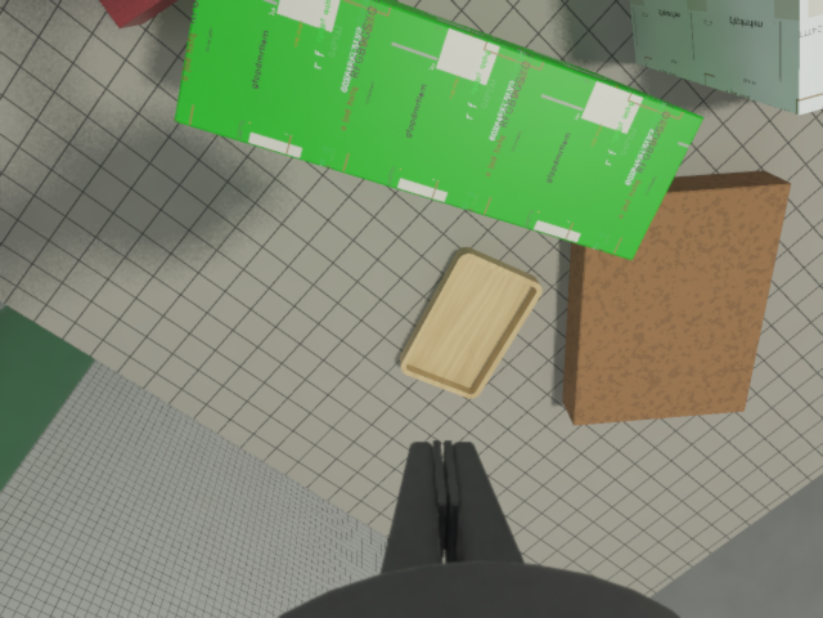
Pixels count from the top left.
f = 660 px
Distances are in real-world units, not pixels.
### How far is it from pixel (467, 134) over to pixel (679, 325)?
222mm.

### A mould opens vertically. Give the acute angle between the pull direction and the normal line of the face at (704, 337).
0°.

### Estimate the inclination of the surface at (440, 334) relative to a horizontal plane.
0°.

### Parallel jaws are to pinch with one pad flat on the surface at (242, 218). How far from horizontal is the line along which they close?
90°.

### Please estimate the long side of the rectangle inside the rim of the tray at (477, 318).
84mm.

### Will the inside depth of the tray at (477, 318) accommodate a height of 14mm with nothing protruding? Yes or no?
No.

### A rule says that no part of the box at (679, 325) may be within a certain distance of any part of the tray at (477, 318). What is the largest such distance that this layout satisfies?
19mm.

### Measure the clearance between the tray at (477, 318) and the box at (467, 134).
55mm.

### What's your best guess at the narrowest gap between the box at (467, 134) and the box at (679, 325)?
12mm.

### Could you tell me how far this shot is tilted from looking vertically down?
27°.

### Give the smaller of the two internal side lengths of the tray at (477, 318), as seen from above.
50mm.

